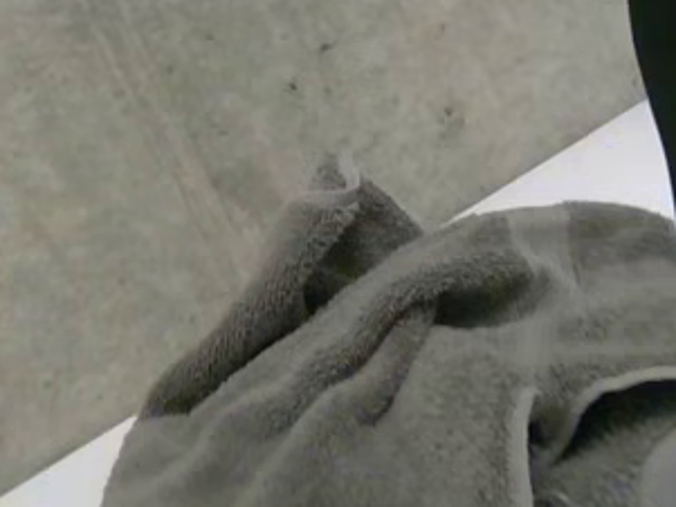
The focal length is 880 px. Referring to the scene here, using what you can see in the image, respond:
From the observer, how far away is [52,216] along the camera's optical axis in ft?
1.94

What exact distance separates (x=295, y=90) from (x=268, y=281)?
273 mm

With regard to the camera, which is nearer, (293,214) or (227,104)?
(293,214)

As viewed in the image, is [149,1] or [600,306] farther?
[149,1]

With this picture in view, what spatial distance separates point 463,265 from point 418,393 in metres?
0.07

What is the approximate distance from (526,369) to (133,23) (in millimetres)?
411

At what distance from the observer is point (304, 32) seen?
657 millimetres

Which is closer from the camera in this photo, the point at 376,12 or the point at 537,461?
the point at 537,461

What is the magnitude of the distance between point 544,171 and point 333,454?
0.46 meters

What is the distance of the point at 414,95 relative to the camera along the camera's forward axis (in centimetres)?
70.1

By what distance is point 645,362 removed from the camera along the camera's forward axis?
282 millimetres

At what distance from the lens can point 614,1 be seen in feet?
2.55

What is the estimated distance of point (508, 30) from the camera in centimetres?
73.4

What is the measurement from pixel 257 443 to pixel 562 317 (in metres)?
0.13

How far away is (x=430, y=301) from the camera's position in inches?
15.36

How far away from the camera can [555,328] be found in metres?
0.34

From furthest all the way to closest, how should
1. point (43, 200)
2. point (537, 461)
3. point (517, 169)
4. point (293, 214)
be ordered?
1. point (517, 169)
2. point (43, 200)
3. point (293, 214)
4. point (537, 461)

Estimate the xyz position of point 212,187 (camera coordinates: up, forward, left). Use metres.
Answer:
(0.049, 0.638, 0.092)

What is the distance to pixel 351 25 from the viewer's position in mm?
673

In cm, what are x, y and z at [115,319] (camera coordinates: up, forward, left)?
(-4.6, 61.5, 15.6)

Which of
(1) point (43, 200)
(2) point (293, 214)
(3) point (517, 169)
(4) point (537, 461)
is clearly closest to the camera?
(4) point (537, 461)

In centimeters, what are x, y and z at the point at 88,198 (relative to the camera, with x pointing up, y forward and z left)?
(3.8, 60.0, 17.2)

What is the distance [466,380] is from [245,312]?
0.459 feet
